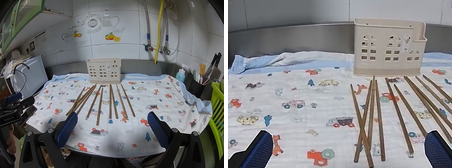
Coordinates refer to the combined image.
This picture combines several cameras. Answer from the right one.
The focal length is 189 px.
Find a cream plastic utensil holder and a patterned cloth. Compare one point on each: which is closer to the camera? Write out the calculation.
Cream plastic utensil holder: at (389, 46), depth ≈ 46.5 cm
Patterned cloth: at (291, 114), depth ≈ 37.6 cm
Depths: 37.6 < 46.5
Closer: patterned cloth
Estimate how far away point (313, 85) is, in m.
0.465
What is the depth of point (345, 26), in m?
0.550
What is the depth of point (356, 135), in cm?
33.5
